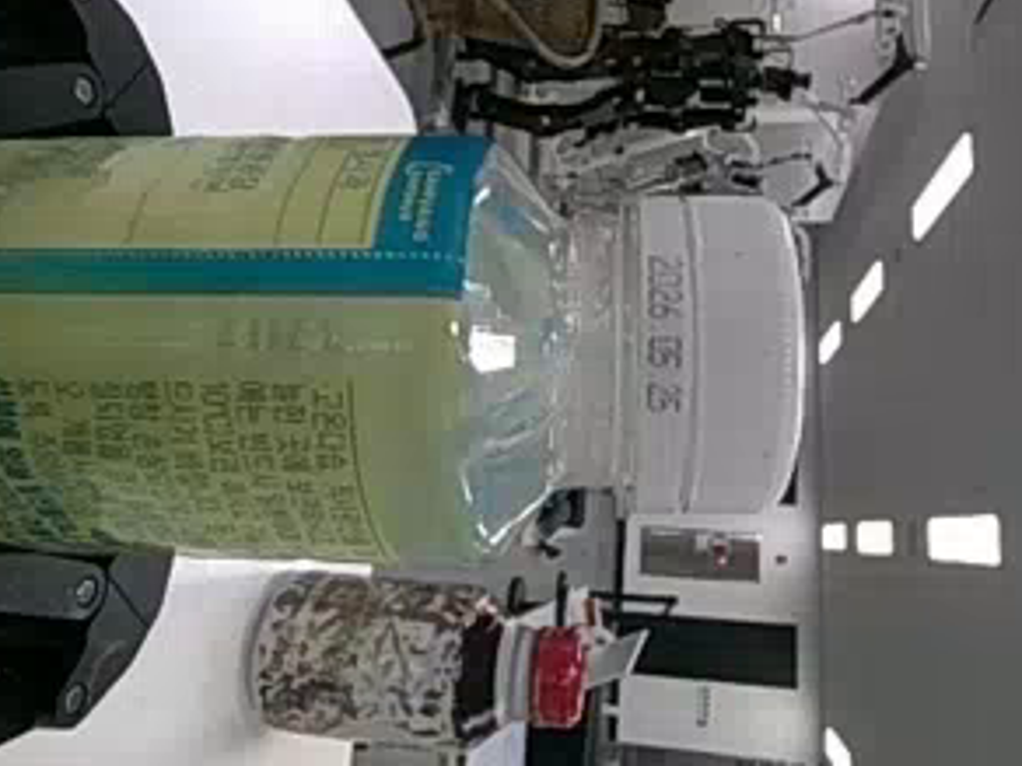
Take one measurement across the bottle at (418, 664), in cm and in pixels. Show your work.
Real size: about 13.5 cm
Opposite edges: (254, 652), (585, 678)
Size in pixels = sqrt((585 - 254)^2 + (678 - 652)^2) = 332 px
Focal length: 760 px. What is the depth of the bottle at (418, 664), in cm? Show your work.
Depth = focal length * real size / size in pixels = 760 * 13.5 / 332 = 30.9 cm
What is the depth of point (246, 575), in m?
0.310
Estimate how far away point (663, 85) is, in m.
2.844
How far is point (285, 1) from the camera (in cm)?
33.4
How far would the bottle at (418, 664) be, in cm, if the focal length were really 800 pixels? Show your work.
Depth = focal length * real size / size in pixels = 800 * 13.5 / 332 = 32.5 cm
